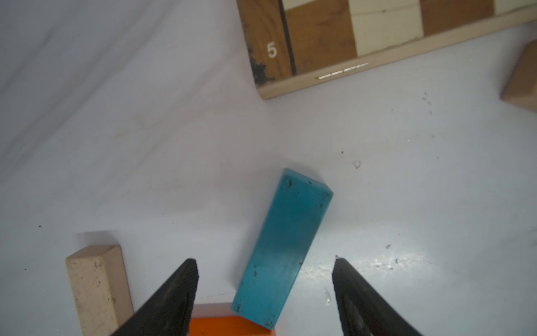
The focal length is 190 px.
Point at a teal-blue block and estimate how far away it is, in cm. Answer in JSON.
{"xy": [283, 247], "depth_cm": 10.9}
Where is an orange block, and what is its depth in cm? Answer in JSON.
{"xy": [229, 322], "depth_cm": 13.1}
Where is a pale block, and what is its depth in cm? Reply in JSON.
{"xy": [97, 287], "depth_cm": 12.6}
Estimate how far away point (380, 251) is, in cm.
11.7
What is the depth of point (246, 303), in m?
0.116
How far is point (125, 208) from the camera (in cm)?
13.1
